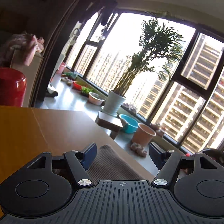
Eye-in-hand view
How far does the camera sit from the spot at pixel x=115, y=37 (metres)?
2.64m
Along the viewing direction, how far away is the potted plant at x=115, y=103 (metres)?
2.09m
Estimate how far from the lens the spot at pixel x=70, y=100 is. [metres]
2.05m
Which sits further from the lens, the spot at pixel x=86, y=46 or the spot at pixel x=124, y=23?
the spot at pixel x=86, y=46
